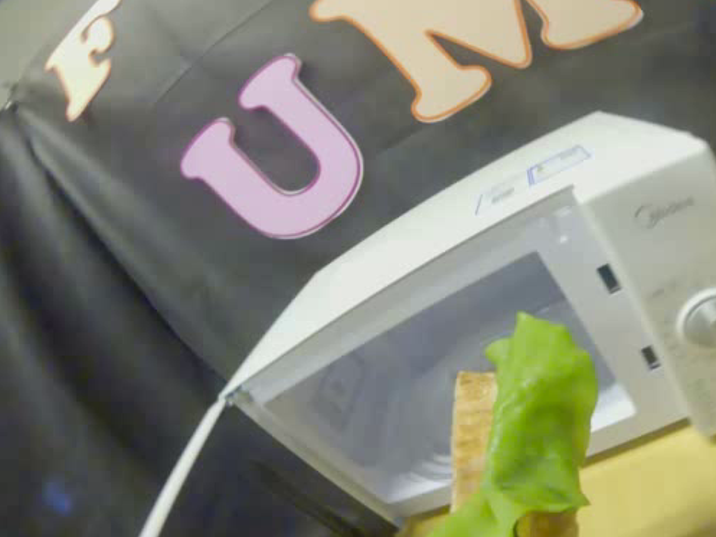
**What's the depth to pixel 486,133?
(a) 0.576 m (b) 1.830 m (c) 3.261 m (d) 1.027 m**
a

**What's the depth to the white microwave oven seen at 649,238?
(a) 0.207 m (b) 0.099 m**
a

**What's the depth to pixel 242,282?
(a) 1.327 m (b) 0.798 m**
b

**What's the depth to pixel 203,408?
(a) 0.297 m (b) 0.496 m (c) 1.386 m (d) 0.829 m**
d

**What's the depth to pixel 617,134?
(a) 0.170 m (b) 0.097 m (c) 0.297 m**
c

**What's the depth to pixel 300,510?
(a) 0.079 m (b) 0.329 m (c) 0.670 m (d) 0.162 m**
b

